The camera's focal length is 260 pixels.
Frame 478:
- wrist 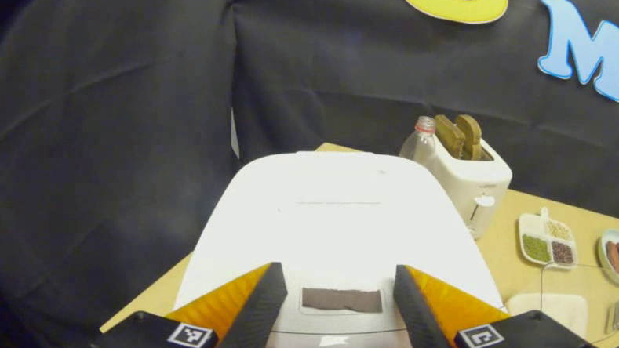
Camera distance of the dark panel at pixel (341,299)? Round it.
Looks like 6 inches.

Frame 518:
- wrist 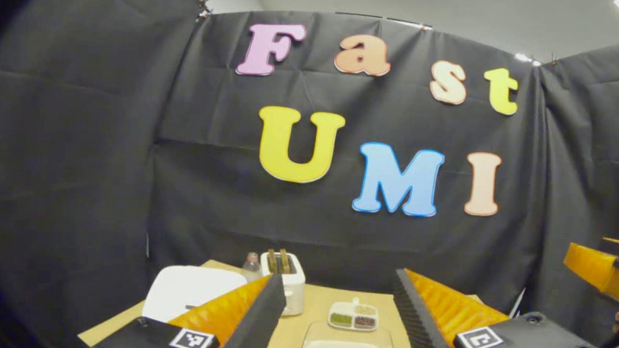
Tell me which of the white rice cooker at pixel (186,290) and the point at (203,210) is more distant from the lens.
The point at (203,210) is the farther one.

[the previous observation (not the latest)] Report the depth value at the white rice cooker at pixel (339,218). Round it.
Somewhere near 9 inches.

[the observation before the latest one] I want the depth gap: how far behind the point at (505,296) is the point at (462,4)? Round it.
5 inches, approximately.

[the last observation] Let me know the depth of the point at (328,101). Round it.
40 inches or so.

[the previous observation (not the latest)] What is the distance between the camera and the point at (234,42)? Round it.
About 28 inches.

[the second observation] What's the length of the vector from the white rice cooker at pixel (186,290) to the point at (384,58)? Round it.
Roughly 48 inches.

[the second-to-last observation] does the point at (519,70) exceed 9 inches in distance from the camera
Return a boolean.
True

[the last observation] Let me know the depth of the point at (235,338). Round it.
I'd say 3 inches.

